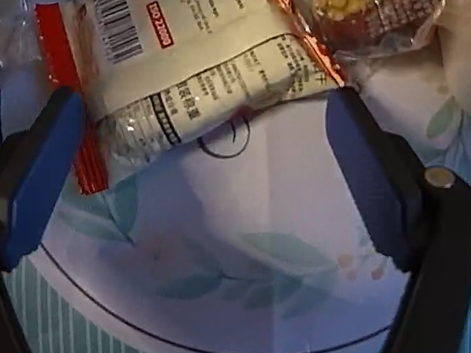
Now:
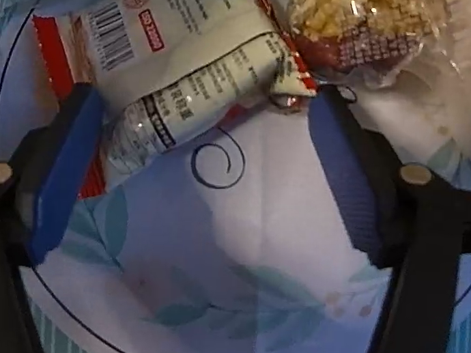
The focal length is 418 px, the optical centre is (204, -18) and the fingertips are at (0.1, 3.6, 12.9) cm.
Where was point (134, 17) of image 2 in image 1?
[141, 8]
